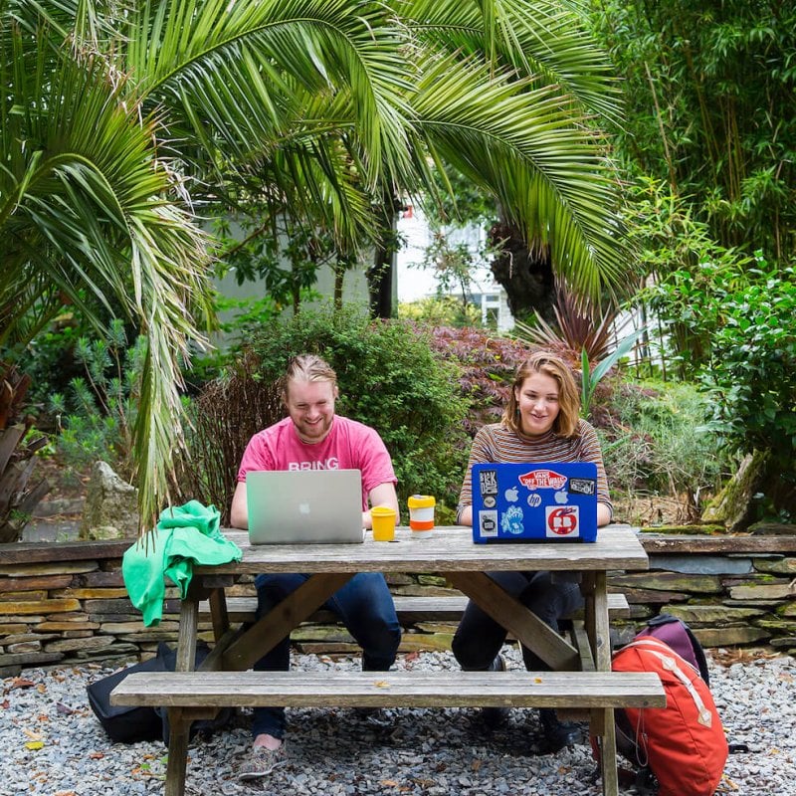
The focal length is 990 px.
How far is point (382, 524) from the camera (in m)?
3.10
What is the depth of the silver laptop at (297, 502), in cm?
299.2
